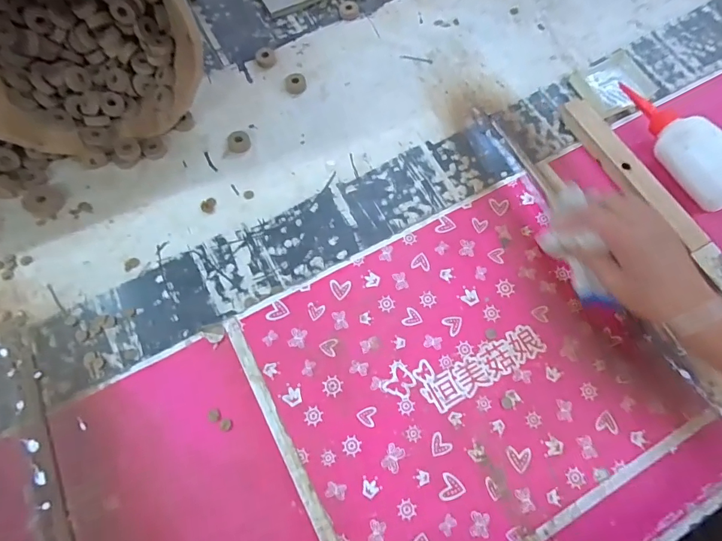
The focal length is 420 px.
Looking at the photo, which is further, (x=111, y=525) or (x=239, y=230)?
(x=239, y=230)

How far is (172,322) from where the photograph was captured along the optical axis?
41.3 cm

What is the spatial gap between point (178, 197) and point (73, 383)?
21.0 centimetres

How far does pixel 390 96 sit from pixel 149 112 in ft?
0.928

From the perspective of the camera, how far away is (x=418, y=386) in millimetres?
397

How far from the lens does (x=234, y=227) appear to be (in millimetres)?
453

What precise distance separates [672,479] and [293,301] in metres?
0.376

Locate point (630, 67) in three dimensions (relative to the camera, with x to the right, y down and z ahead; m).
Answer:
(0.336, -0.254, 0.527)

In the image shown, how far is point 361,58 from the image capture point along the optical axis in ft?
1.775

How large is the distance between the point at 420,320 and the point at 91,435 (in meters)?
0.317

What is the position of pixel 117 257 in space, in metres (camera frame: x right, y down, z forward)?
(-0.252, -0.014, 0.435)

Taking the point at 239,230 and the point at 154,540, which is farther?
the point at 239,230

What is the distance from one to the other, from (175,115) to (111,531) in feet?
1.357

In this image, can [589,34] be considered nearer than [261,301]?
No

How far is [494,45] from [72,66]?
50.1 cm

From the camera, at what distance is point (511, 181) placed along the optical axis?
478mm

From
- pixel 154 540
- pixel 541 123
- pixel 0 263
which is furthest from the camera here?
pixel 541 123

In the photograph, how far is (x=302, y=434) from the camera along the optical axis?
380mm

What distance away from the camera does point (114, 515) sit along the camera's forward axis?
0.353 meters

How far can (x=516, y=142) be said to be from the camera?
497 millimetres

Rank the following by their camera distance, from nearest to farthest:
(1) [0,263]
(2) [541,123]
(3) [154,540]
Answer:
(3) [154,540] → (1) [0,263] → (2) [541,123]

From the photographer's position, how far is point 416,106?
1.685ft

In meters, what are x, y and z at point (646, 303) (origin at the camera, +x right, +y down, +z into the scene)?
(0.249, 0.029, 0.367)
